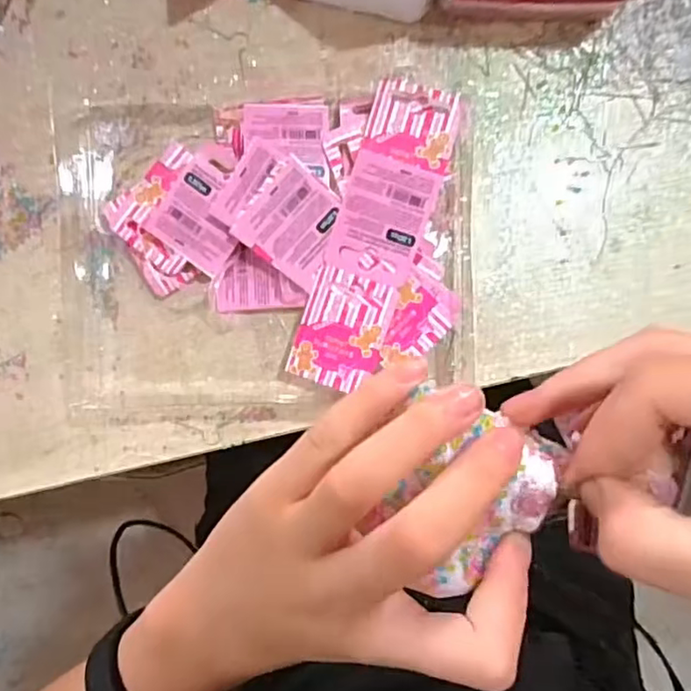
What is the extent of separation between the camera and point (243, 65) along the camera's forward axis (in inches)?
13.44

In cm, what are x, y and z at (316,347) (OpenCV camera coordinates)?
(-1.7, 0.2, 32.3)

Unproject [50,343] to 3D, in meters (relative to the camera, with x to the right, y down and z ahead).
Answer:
(-0.170, -0.001, 0.338)

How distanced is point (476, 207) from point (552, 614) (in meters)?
0.236

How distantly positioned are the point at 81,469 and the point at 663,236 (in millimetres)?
342

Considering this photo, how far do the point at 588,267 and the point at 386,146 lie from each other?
0.127m

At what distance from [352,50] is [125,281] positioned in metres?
0.175

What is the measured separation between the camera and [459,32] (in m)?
0.346

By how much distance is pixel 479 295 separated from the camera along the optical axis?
0.342 meters

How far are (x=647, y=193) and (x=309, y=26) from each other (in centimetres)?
20.0

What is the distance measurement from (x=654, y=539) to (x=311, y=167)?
235 millimetres

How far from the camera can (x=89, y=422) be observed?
33.6 centimetres

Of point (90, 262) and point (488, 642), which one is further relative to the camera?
point (90, 262)

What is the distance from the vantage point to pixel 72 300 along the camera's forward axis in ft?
1.106

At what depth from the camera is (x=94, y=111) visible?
1.100 feet

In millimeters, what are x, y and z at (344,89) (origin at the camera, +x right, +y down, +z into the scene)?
(-3, -135, 339)

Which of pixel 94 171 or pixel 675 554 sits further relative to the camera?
pixel 94 171

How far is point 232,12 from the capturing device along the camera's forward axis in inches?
13.50

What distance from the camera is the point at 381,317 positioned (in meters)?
0.325

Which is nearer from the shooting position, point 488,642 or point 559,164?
point 488,642

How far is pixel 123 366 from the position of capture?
0.337 meters
